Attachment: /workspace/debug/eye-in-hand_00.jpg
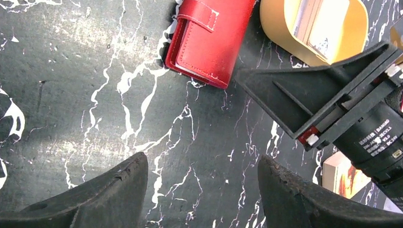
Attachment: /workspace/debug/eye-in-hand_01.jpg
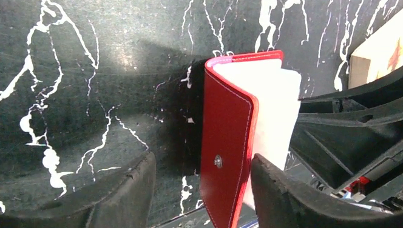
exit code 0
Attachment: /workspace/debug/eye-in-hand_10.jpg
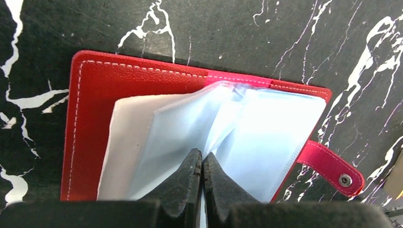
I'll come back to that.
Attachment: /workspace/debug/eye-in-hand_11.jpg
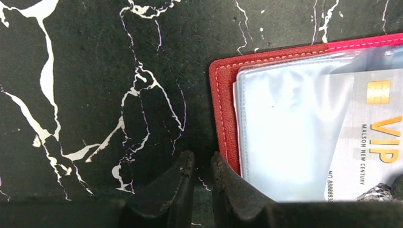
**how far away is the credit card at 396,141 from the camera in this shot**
4.8 in

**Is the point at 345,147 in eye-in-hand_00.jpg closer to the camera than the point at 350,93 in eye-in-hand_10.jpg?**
no

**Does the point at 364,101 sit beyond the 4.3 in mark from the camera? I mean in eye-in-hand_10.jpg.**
yes

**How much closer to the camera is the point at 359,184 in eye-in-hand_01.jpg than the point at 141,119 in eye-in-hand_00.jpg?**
2.6 in

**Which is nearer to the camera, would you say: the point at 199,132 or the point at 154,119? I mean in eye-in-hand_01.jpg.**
the point at 154,119

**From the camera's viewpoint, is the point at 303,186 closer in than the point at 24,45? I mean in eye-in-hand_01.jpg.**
yes

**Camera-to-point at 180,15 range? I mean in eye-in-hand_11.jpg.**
4.7 in

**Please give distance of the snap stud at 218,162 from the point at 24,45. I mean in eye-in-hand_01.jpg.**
5.0 in

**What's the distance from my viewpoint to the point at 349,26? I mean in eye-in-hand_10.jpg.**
6.2 in

